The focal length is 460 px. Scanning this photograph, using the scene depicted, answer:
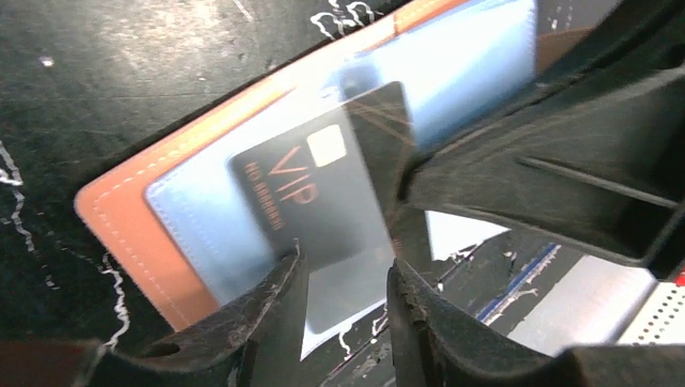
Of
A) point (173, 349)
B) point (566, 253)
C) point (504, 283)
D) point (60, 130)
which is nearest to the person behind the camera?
point (173, 349)

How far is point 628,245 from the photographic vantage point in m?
0.147

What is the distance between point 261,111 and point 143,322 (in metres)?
0.069

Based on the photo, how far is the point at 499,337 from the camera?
0.267ft

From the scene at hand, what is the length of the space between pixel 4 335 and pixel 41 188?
0.038 meters

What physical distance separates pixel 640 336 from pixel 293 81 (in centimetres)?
76.8

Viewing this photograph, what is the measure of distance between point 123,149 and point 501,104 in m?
0.111

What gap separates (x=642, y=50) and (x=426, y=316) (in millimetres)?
99

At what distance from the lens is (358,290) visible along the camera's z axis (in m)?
0.172

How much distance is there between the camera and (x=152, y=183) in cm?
11.2

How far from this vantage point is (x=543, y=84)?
14.2 centimetres

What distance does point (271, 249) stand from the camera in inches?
5.50

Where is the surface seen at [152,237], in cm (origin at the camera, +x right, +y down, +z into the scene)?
(-4.8, 1.1, 11.8)

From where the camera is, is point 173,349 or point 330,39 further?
point 330,39

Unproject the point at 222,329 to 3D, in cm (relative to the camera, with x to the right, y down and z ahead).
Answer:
(-2.2, 2.5, 8.3)

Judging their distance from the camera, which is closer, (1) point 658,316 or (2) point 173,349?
(2) point 173,349

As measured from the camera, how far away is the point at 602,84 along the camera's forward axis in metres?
0.128

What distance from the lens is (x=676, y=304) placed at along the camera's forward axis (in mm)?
707

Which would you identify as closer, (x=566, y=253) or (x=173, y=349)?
(x=173, y=349)

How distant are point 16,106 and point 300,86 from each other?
0.213ft

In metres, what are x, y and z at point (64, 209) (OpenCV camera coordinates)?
(-0.064, 0.004, 0.107)

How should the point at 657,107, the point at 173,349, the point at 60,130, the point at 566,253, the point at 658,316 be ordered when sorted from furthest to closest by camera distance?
1. the point at 658,316
2. the point at 566,253
3. the point at 657,107
4. the point at 60,130
5. the point at 173,349

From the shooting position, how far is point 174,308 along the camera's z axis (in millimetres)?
130
